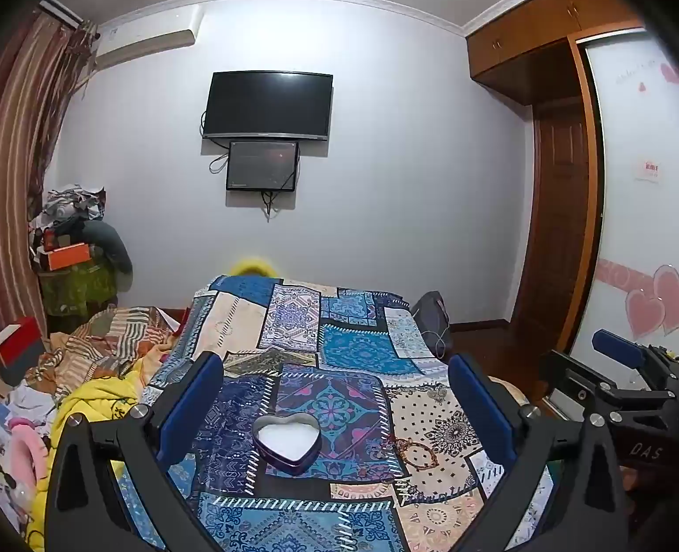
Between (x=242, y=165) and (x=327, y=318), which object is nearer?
(x=327, y=318)

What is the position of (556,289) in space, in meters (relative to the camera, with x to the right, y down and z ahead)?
(1.572, 0.096, 1.491)

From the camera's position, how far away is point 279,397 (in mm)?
418

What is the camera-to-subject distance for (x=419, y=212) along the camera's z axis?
1.665 metres

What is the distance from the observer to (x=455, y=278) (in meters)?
1.861

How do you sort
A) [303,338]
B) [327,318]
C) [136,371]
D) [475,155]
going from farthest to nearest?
[475,155] > [327,318] > [303,338] > [136,371]

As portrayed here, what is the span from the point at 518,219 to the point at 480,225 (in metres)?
0.459

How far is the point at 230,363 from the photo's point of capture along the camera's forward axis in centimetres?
57.6

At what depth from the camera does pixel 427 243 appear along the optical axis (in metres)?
1.736

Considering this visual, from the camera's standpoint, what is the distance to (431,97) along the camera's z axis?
1.464m

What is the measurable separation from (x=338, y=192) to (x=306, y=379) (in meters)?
1.266

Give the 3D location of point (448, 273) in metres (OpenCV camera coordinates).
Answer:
(0.788, -0.020, 1.836)

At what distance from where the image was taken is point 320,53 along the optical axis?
126.2 centimetres

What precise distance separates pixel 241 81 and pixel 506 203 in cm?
204.4

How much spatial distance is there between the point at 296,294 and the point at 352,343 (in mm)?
269

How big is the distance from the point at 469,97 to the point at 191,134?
1911mm

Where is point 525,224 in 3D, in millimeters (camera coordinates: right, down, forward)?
(1546, -424, 1830)

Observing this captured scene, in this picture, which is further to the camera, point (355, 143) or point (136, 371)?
point (355, 143)

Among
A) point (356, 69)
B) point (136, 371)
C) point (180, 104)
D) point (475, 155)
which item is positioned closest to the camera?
point (136, 371)

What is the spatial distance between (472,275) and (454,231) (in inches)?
15.44

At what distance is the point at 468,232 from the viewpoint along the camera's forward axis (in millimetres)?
1776

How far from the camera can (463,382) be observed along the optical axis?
0.323ft

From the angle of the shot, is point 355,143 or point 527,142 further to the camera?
point 527,142
